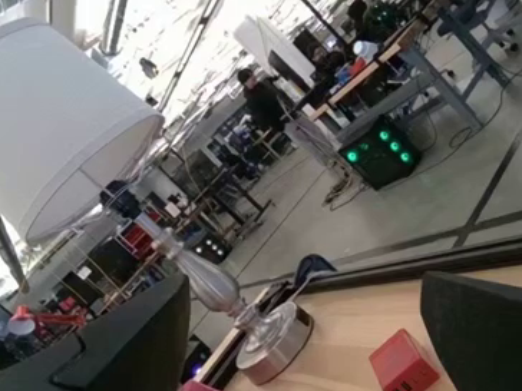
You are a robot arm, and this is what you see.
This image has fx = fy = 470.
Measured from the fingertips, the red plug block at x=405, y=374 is 324 millimeters away.
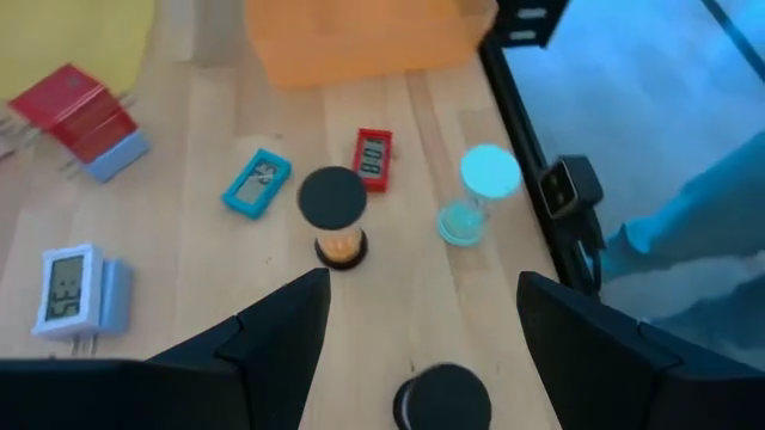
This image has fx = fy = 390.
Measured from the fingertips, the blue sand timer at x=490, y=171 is 186 millimeters away.
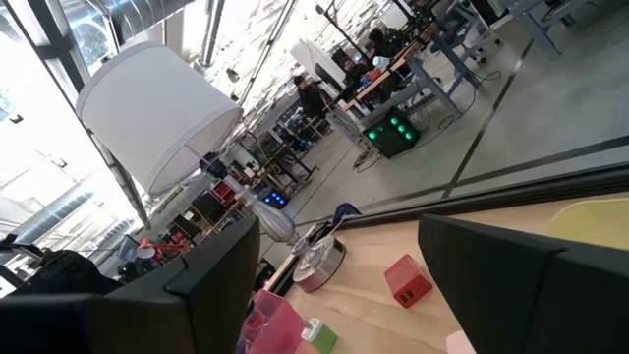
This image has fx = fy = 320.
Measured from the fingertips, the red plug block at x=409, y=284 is 324 millimeters away.
